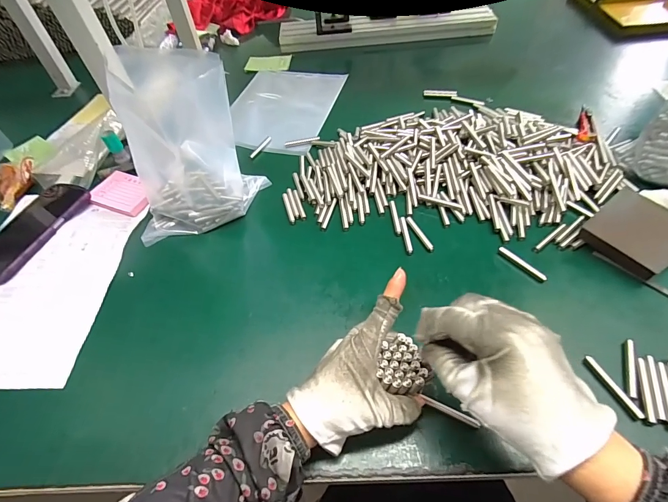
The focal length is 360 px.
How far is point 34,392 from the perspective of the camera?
34.8cm

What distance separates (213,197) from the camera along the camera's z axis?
1.572 ft

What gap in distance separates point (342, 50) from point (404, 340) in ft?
2.616

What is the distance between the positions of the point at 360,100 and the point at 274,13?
52.9cm

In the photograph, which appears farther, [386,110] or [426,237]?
[386,110]

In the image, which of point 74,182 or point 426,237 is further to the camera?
point 74,182

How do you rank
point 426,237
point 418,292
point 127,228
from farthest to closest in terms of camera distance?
point 127,228 > point 426,237 > point 418,292

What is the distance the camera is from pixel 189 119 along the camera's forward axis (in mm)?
431

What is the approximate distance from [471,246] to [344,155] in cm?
22.8

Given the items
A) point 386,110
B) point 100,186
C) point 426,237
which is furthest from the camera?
point 386,110

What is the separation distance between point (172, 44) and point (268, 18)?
27.8cm

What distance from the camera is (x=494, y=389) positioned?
0.215 m

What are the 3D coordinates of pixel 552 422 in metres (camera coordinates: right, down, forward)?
(0.121, 0.095, 0.198)

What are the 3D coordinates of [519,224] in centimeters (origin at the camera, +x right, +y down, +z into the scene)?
(23.3, -3.3, 44.9)

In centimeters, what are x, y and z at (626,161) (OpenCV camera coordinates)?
(41.0, -12.6, 50.1)

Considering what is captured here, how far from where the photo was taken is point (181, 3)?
0.705m

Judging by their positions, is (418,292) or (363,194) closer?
(418,292)

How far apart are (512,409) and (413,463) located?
12.6cm

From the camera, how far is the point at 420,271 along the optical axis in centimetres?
41.7

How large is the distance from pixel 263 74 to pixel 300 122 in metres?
0.200

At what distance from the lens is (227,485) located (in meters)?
0.242

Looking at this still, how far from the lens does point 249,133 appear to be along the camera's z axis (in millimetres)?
637

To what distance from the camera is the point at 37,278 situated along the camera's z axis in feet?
1.520
